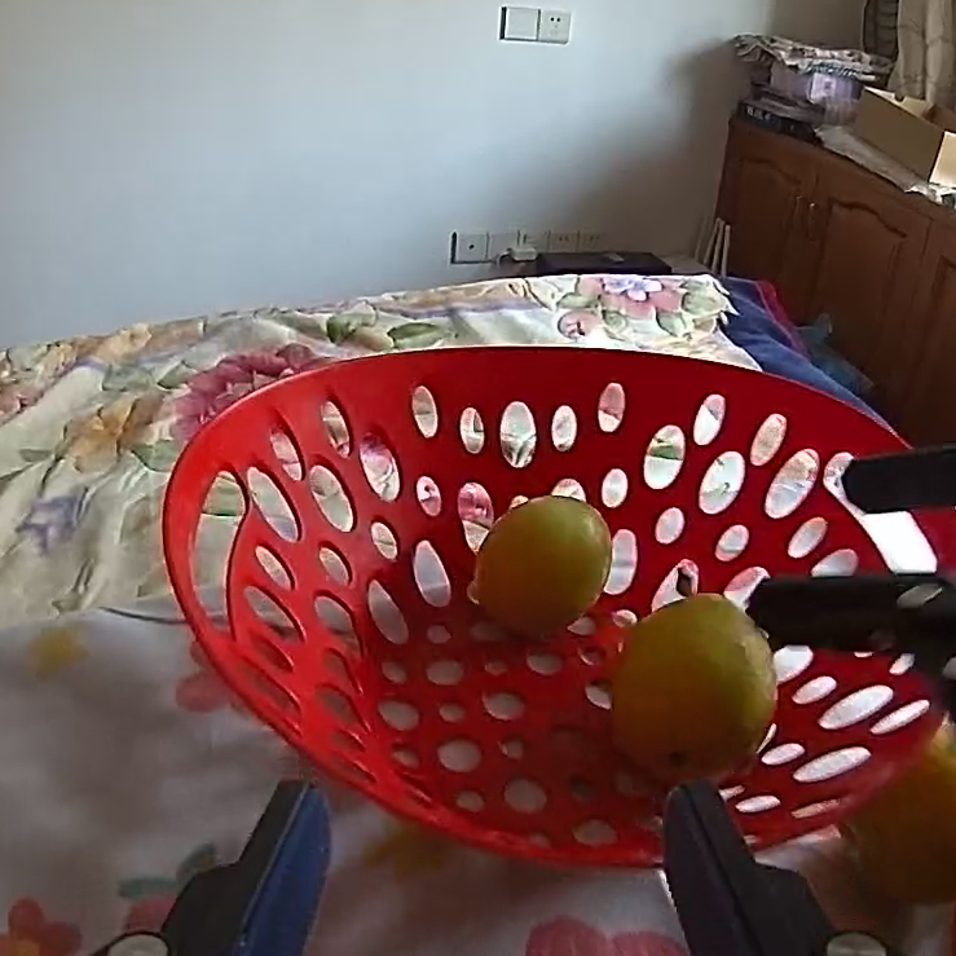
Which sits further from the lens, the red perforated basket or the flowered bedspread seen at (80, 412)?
flowered bedspread
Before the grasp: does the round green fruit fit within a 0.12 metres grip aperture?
Yes
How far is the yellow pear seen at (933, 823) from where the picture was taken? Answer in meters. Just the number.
0.211
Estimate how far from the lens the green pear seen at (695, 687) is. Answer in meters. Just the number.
0.241
